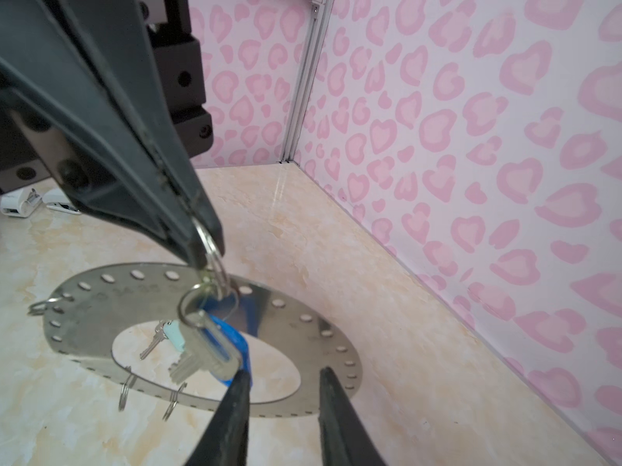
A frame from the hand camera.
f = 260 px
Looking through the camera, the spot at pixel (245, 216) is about 0.561 m away.
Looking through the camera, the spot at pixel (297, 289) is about 0.454 m away.
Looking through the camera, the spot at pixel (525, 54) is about 0.427 m away.
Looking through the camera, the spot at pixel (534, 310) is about 0.469 m away.
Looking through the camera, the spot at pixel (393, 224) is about 0.639 m away.
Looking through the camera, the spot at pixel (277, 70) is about 0.706 m away.
